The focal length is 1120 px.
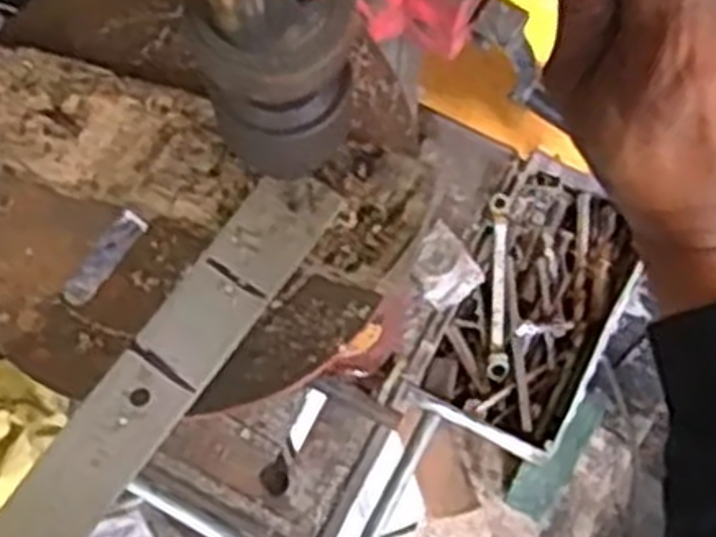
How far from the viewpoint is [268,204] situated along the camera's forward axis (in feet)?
1.754

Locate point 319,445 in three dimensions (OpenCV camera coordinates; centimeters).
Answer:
(-3.2, 14.7, 92.8)

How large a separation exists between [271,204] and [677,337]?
223 mm

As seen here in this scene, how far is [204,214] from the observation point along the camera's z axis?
54.3cm

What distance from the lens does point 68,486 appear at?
49.1 cm

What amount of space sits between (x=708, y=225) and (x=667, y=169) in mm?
29

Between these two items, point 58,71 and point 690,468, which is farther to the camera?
point 58,71

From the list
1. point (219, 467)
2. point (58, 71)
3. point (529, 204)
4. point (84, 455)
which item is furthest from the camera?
point (529, 204)

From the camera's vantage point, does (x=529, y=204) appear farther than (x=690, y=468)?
Yes

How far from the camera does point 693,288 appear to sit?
36.8cm

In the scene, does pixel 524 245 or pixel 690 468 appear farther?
pixel 524 245

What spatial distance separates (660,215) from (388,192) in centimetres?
19.4

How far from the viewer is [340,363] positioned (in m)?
0.945

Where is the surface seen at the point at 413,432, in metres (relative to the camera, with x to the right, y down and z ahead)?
(0.063, 0.189, 1.295)

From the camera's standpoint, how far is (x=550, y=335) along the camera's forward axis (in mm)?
987

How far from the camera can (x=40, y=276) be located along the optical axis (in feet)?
1.853

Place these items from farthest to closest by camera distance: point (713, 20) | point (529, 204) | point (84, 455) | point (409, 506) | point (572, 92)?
point (409, 506), point (529, 204), point (84, 455), point (572, 92), point (713, 20)

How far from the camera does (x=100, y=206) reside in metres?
0.567

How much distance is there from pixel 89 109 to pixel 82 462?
174 millimetres

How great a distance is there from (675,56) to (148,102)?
0.305 metres

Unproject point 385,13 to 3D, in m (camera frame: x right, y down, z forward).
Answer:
(0.015, -0.144, 0.632)

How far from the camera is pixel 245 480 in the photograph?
3.032ft

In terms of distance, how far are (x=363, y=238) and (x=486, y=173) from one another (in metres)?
0.484
